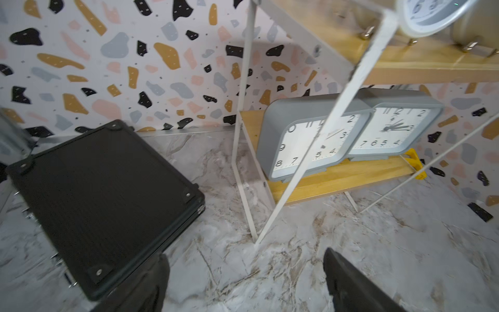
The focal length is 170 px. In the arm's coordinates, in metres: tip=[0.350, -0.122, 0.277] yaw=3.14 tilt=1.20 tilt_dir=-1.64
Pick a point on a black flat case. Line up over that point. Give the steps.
Black flat case: at (103, 202)
Going straight down, the gripper lands at: (219, 306)
Gap right in the image: about -0.214 m
Gap up in the image: about 0.127 m
Image right, in the arm's axes = (cos(yaw), sin(yaw)) = (cos(3.14), sin(3.14)) = (-1.000, 0.002)
Image up, in the arm's axes = (-sin(yaw), cos(yaw)) = (-0.002, -1.000)
Move = gap right * image right + gap up * image up = -0.214 * (-1.000, 0.002) + 0.127 * (-0.002, -1.000) = (0.214, -0.127) m
Target = tip + move = (0.350, -0.122) + (0.214, -0.127) = (0.564, -0.249) m
Distance to move = sqrt(0.214^2 + (-0.127)^2) = 0.249 m
Lined up before the move (within 0.02 m)? 0.249 >= 0.02, so no
